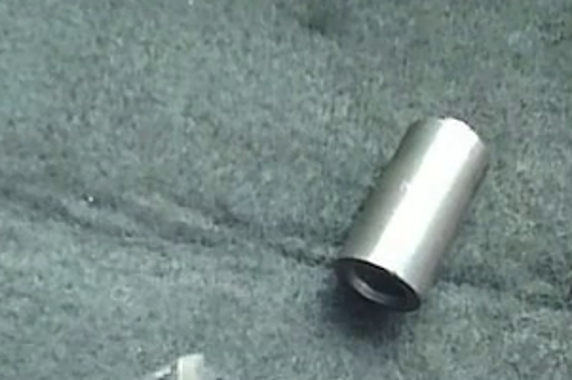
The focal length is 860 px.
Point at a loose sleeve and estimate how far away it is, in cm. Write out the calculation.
Position in the image: (411, 213)
Opposite edges: (369, 300), (459, 120)
Apparent size = √((459 - 369)² + (300 - 120)²) = 201 px
Real size ≈ 3.7 cm
Distance from the camera = focal length × real size / apparent size = 860 × 3.7 / 201 = 15.8 cm
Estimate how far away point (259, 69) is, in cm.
17.6
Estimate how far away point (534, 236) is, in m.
0.176
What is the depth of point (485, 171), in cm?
16.6
